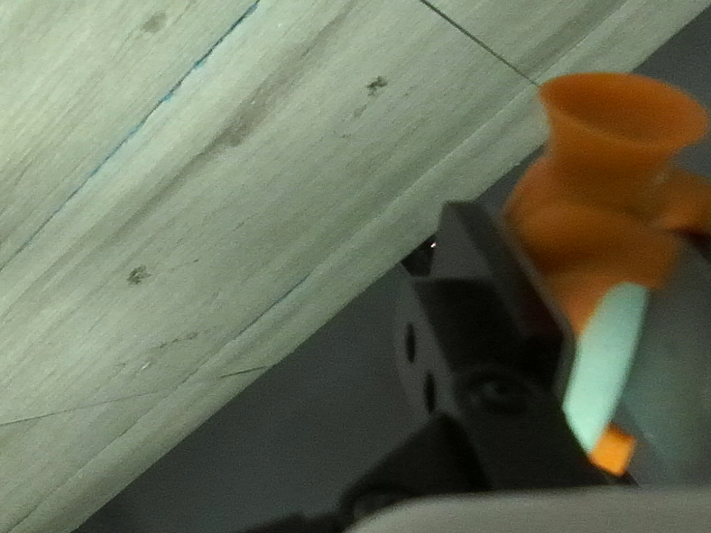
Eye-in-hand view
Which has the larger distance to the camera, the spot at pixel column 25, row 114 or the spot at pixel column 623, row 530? The spot at pixel column 25, row 114.
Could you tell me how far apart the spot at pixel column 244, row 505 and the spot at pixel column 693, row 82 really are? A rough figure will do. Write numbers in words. Fifty centimetres.
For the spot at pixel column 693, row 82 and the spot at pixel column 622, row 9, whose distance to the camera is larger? The spot at pixel column 693, row 82.
